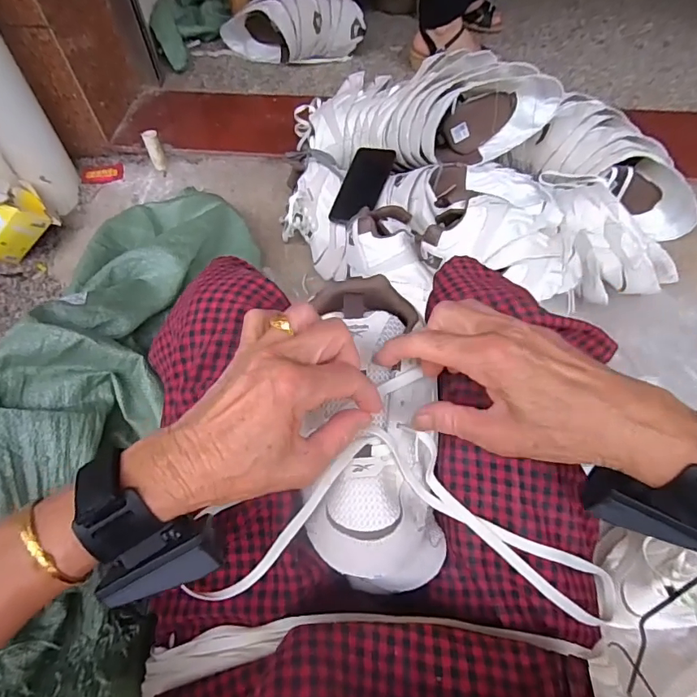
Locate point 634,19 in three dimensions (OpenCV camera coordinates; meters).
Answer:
(0.692, -0.804, 1.202)

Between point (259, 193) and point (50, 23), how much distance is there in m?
0.466

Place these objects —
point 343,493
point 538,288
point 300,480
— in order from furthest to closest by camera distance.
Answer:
point 538,288
point 343,493
point 300,480

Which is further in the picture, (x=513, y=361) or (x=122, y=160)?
(x=122, y=160)

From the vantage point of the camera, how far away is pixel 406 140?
82.0cm

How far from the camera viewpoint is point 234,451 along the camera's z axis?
0.249m

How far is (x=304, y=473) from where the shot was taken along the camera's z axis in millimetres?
271

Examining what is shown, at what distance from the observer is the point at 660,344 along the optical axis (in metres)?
0.808

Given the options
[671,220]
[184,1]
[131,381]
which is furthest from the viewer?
[184,1]

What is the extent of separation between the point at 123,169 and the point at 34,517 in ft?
3.266

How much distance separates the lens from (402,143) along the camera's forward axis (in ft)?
2.710

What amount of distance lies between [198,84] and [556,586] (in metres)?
1.232

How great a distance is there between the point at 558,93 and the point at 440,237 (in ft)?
1.196

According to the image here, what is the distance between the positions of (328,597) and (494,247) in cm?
45.8

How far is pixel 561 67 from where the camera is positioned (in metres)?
1.150

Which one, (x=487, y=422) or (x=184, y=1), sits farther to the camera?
(x=184, y=1)

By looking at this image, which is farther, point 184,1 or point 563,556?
point 184,1

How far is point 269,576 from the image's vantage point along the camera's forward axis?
1.129 ft

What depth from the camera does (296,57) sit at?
3.602 feet

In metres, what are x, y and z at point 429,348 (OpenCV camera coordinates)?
(0.049, 0.000, 0.297)

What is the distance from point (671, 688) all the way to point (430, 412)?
629 millimetres

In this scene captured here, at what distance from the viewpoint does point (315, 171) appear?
2.777 feet

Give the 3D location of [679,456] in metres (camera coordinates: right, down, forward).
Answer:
(0.164, 0.054, 0.247)
